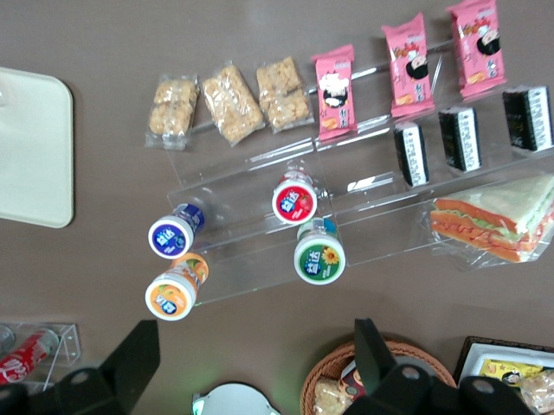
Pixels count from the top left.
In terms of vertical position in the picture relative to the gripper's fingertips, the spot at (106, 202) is further up.
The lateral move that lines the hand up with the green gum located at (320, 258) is 51 millimeters right.
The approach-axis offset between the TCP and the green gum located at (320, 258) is 201 millimeters.
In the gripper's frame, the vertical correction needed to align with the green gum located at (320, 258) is 26 millimeters down.
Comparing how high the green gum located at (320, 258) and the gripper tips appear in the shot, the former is higher.
